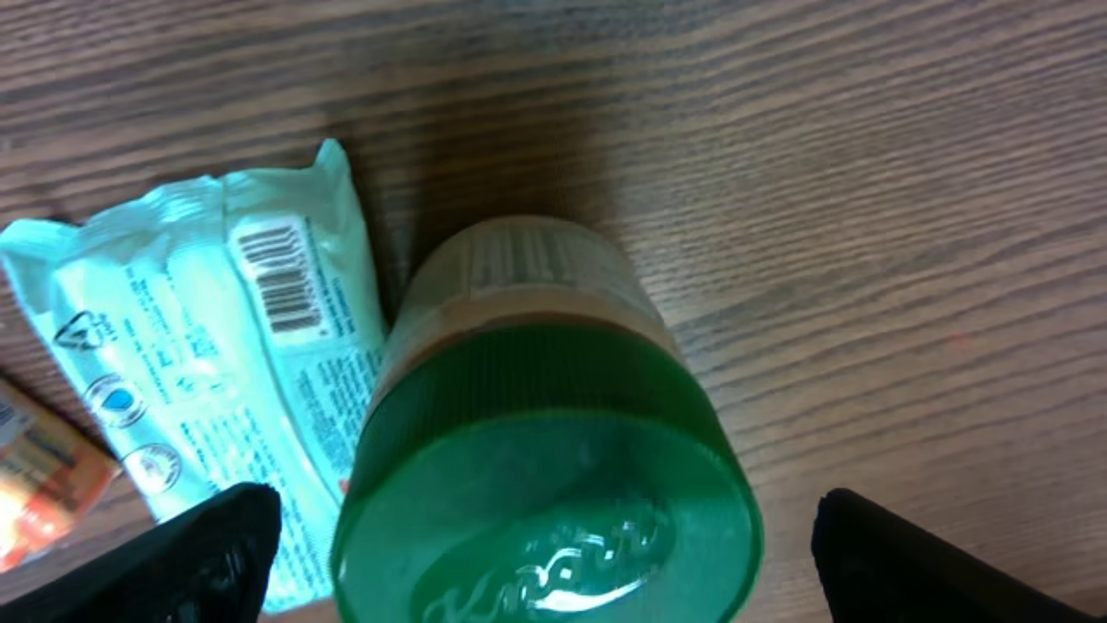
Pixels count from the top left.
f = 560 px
<question>Width across the barcode at (274, 253), please.</question>
<answer>about 1.3 cm</answer>
<question>Could you tell me how far apart the teal packet at (198, 300) and the barcode at (274, 253) really are?</question>
<answer>about 2.0 cm</answer>
<question>Let me know the length of the barcode at (274, 253).</question>
<answer>about 2.3 cm</answer>
<question>What is the depth value of the barcode at (274, 253)?</question>
<answer>about 12.5 cm</answer>
